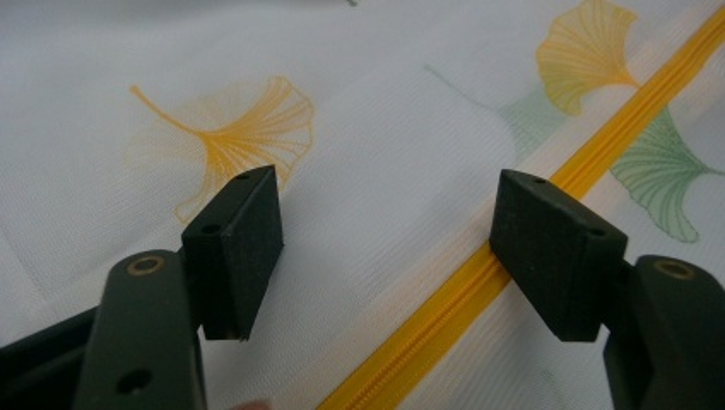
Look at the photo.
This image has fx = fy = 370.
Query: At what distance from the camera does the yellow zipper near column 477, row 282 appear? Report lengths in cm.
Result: 12.4
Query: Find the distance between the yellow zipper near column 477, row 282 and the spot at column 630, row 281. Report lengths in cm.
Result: 5.6
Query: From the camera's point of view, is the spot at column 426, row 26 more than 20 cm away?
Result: nope
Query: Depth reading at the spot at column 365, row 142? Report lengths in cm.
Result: 14.3
